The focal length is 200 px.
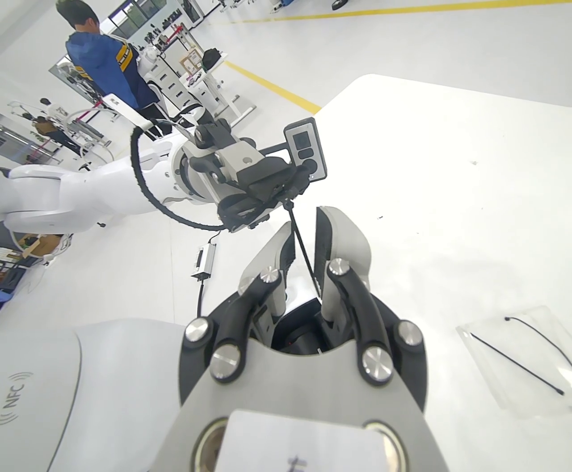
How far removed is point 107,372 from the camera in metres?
0.232

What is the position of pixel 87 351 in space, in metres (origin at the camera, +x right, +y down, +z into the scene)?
(-0.259, 0.157, 0.239)

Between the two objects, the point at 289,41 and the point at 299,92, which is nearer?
the point at 299,92

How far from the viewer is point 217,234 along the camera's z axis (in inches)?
67.26

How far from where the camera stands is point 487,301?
29.5 centimetres

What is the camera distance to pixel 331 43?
2545 millimetres

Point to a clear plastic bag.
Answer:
[535,402]

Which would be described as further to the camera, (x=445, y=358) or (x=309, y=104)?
(x=309, y=104)

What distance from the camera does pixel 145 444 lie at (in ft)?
0.676

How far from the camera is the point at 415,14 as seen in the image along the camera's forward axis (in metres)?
2.011

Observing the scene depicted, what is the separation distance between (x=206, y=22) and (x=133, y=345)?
7711mm

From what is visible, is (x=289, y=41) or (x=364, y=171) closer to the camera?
(x=364, y=171)

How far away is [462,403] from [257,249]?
1.286 m

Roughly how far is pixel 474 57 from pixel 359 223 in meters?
1.925

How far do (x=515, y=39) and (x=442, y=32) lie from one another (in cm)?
57.4

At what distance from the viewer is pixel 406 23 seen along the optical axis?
2.016 m

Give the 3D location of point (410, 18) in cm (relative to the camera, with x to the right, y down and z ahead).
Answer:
(109.1, -204.5, 201.6)

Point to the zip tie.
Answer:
[303,251]

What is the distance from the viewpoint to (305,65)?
258.5 cm
